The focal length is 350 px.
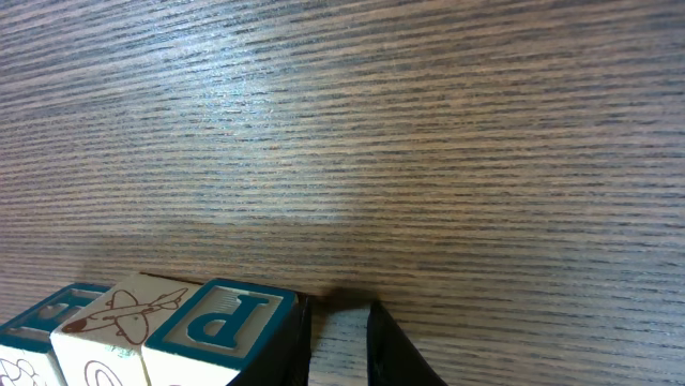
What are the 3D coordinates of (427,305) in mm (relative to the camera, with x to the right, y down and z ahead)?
(23, 30, 91)

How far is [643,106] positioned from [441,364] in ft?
0.252

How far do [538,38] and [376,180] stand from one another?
1.70 inches

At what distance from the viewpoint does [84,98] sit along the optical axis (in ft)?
0.325

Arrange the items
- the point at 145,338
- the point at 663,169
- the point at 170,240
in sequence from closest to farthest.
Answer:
the point at 663,169, the point at 145,338, the point at 170,240

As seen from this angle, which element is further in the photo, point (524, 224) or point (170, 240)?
point (170, 240)

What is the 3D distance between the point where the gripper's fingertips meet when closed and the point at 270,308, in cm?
1.9

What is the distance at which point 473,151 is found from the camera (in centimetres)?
7.5

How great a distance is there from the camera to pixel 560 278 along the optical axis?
0.079 metres

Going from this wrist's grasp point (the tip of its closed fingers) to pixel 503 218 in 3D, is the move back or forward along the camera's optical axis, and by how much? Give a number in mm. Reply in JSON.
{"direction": "back", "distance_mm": 17}

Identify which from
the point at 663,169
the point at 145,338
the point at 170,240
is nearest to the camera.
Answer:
the point at 663,169

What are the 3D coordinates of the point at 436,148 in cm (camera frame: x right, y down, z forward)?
(2.2, -1.0, 7.7)

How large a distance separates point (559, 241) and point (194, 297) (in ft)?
0.314

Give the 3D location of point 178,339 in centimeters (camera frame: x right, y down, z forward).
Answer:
(-4.0, 3.6, 8.5)

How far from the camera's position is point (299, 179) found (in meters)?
0.089

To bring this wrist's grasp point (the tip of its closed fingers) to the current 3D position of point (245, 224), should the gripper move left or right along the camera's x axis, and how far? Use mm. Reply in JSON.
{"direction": "left", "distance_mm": 26}

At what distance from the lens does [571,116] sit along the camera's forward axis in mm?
68

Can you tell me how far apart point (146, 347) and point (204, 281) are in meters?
0.029

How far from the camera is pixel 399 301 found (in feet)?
0.305

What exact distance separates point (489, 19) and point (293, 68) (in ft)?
0.137

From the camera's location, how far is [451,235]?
0.083 m

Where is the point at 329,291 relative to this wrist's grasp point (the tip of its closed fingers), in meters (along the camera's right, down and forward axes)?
(-0.003, -0.007, 0.003)

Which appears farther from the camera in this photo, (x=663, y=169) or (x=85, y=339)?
(x=85, y=339)

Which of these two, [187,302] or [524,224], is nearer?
[524,224]

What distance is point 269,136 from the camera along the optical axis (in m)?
0.087

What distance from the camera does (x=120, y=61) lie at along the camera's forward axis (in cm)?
9.2

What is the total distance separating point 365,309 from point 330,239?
23mm
